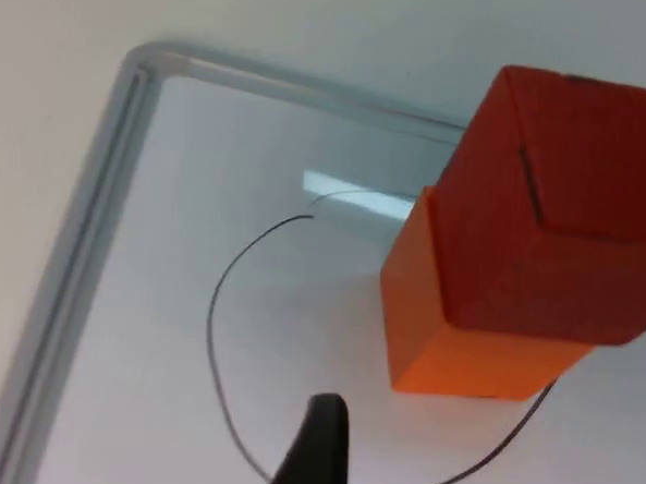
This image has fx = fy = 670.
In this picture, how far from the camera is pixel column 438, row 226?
20.2 centimeters.

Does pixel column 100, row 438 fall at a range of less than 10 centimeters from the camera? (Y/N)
N.

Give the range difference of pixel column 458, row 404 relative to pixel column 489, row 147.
6.2 centimeters.

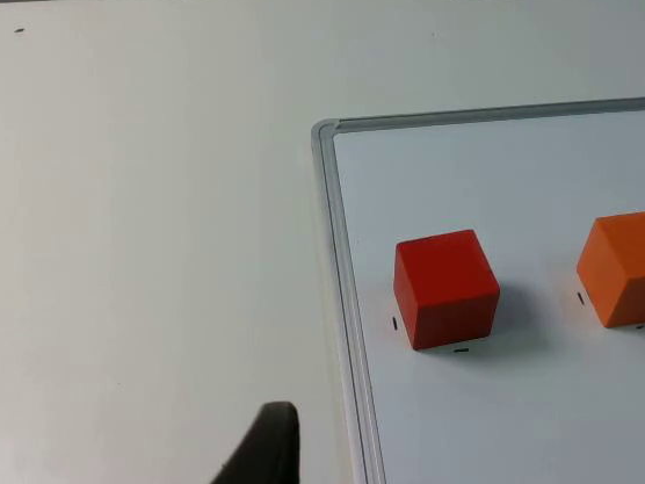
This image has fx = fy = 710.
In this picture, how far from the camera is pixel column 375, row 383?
42.2 centimeters.

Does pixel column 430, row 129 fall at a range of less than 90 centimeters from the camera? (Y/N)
Y.

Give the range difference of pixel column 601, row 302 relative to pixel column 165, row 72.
-20.2 centimeters.

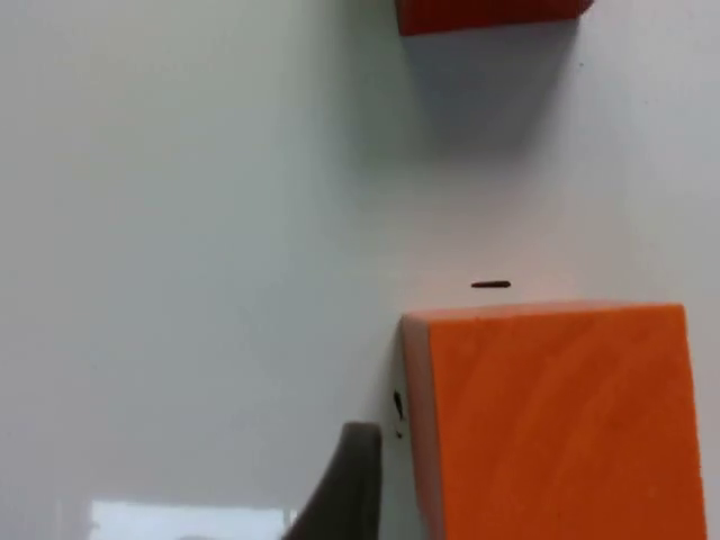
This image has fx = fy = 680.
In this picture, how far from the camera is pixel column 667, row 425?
12.3 centimeters.

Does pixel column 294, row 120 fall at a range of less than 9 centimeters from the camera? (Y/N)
N.

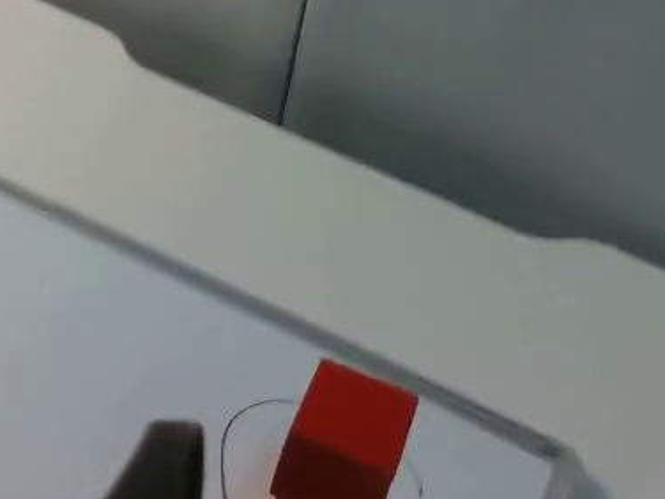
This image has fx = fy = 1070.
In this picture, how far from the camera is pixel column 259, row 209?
74.6 centimeters.

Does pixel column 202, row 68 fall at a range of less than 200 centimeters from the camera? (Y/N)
Y.

